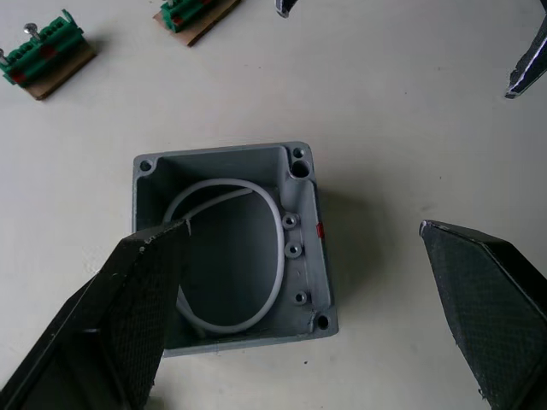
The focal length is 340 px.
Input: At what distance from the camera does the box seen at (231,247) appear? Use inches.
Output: Approx. 6.5 inches
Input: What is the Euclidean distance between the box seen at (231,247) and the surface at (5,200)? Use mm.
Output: Approx. 117 millimeters
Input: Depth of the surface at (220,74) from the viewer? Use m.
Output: Approx. 0.198 meters
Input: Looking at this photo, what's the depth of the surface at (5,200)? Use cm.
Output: Approx. 16.8 centimeters
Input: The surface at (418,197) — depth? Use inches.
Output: Approx. 7.1 inches
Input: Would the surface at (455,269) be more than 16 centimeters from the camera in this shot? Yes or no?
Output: No
